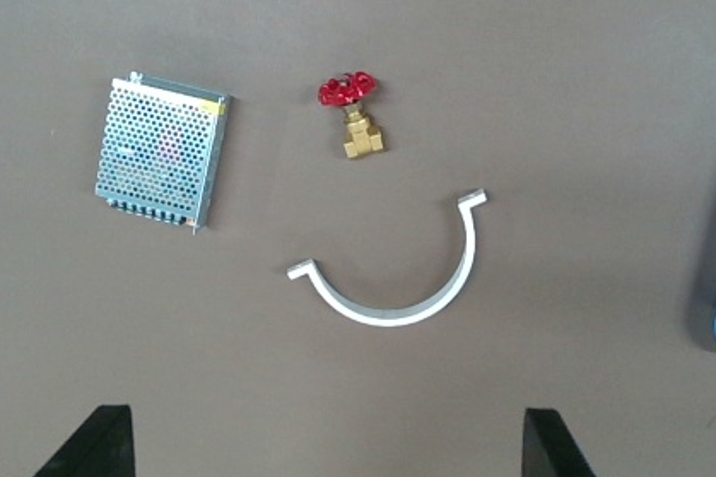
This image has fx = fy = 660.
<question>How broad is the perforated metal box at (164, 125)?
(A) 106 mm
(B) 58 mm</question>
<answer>(A) 106 mm</answer>
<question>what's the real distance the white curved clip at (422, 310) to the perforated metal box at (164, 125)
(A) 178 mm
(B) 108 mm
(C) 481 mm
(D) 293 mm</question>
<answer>(D) 293 mm</answer>
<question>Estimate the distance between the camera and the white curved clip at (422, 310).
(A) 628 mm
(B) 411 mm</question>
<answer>(A) 628 mm</answer>
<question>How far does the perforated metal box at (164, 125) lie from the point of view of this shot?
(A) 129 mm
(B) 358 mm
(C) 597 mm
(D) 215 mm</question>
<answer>(C) 597 mm</answer>
